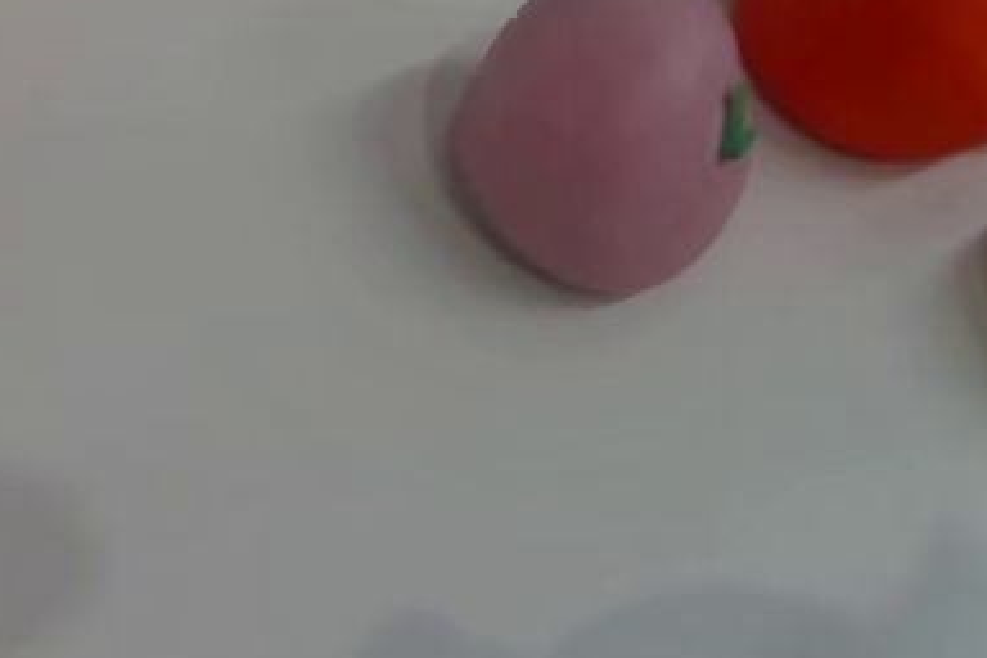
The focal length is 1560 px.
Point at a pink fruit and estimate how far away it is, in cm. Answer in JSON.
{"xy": [602, 129], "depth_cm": 30.4}
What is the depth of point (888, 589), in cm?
33.0
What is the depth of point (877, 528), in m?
0.34
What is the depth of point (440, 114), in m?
0.34
